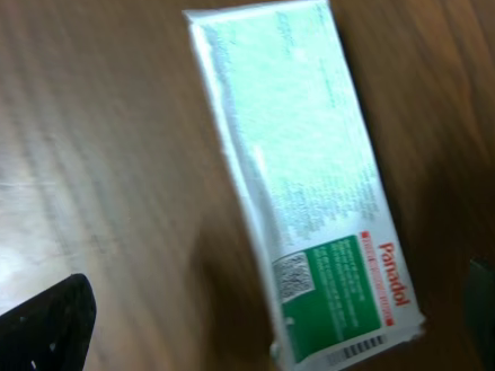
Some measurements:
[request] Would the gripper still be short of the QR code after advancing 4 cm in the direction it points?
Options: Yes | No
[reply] No
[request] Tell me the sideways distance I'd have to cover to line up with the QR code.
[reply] 0.9 cm to the right.
